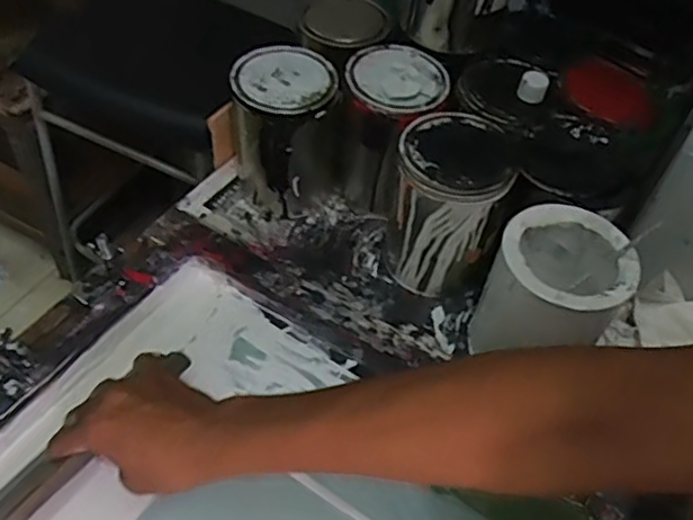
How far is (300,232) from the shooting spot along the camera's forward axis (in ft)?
2.330

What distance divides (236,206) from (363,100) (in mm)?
193

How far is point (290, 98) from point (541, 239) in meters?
0.271

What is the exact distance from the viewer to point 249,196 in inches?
28.80

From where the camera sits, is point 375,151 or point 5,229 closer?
point 375,151

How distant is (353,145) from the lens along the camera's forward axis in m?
0.676

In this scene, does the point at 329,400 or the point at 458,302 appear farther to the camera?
the point at 458,302

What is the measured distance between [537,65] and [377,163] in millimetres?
193

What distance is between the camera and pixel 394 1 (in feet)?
2.519

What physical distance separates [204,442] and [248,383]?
0.162 metres

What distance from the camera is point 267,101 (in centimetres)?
62.2

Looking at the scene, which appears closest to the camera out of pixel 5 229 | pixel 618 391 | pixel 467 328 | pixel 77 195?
pixel 618 391

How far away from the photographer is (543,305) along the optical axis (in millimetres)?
506

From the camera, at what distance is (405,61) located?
2.113ft

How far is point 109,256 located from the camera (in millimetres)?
595

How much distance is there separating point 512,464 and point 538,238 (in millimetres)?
298

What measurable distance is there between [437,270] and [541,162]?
0.143m

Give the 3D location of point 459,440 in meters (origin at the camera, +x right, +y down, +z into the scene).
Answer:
(0.063, 0.100, 0.361)

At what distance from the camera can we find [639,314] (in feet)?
2.078

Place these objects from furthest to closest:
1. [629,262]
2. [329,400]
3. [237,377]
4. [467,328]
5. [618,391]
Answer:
[467,328] > [237,377] > [629,262] > [329,400] > [618,391]

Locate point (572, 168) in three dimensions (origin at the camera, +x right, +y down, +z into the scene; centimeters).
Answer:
(20.3, -8.2, 58.5)

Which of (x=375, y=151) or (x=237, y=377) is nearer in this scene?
(x=237, y=377)

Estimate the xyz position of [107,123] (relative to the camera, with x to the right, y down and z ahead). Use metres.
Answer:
(-0.370, -0.211, 1.006)
